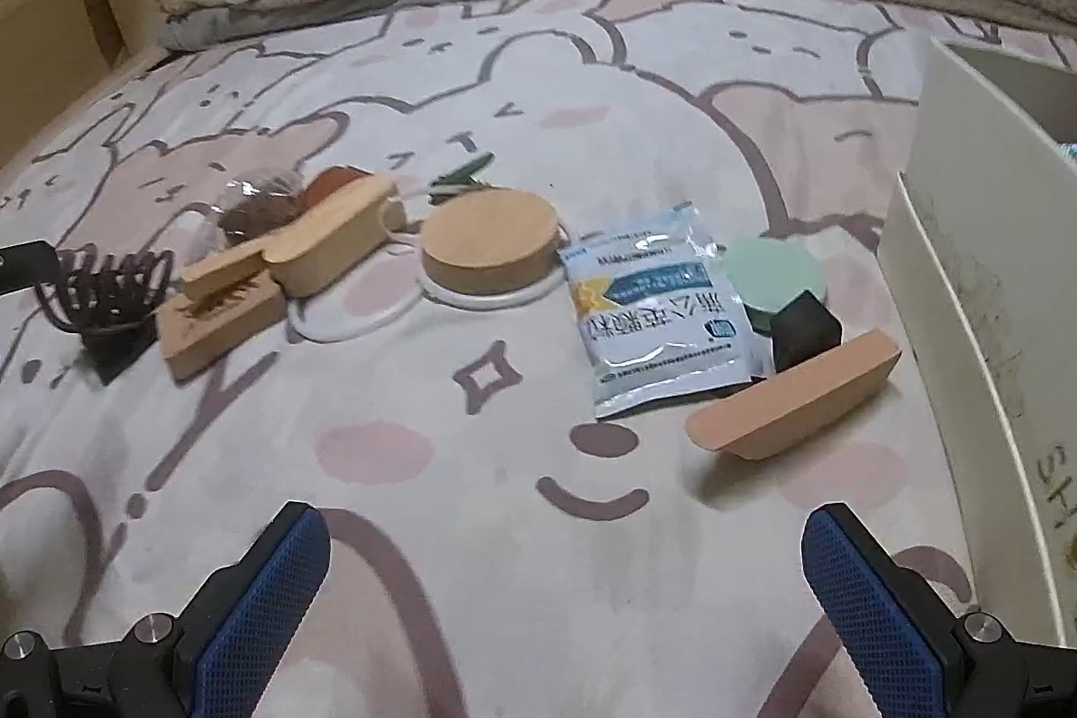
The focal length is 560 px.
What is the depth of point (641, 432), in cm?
19.6
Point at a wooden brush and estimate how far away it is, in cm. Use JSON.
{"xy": [793, 394], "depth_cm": 17.2}
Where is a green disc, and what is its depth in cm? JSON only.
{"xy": [773, 276], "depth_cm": 23.0}
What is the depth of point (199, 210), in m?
0.358
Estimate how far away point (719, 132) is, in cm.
33.1
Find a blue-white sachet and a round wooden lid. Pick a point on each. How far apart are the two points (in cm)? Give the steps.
Blue-white sachet: at (659, 309), depth ≈ 22.1 cm
Round wooden lid: at (487, 239), depth ≈ 25.3 cm
Offset in the image plane ≈ 8.1 cm
Depth offset = 25.3 − 22.1 = 3.2 cm
Distance = √(offset in the image plane² + depth offset²) = √(8.1² + 3.2²) = 8.7 cm
